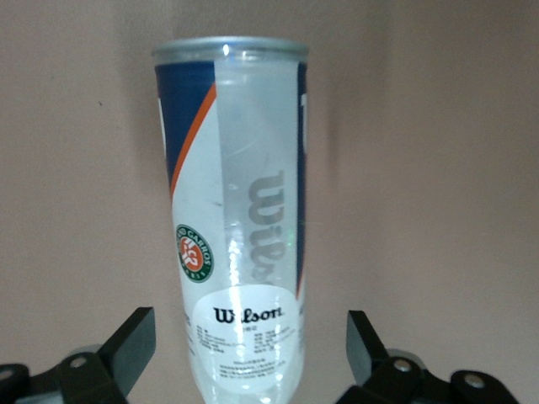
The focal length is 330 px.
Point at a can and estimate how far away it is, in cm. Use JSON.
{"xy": [239, 211], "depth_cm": 14.7}
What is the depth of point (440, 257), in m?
0.25
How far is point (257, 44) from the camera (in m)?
0.13
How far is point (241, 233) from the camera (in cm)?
15.0
